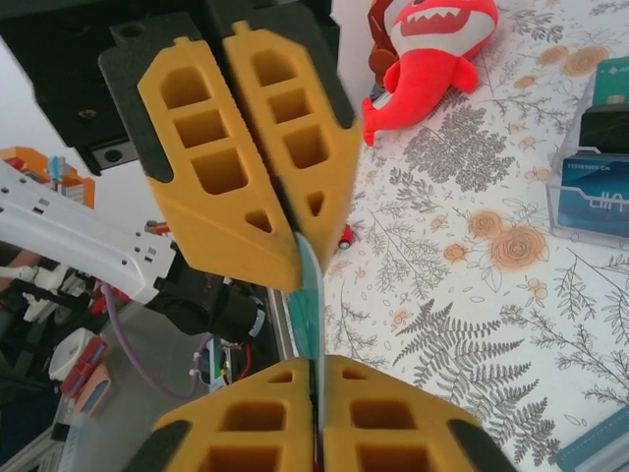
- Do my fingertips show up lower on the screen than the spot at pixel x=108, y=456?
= no
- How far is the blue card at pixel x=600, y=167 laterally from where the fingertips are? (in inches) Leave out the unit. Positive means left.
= -8.0
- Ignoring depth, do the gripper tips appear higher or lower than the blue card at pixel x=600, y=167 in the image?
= lower
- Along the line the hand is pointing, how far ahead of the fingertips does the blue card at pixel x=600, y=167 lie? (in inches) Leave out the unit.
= 7.8
